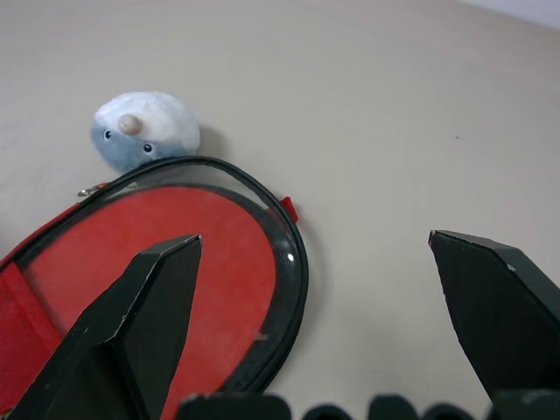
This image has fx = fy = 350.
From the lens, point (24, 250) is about 0.227 m away.
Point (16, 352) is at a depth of 0.189 m.
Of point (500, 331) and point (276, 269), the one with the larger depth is point (276, 269).
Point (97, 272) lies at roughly 0.222 m from the camera.
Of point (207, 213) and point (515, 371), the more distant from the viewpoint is point (207, 213).
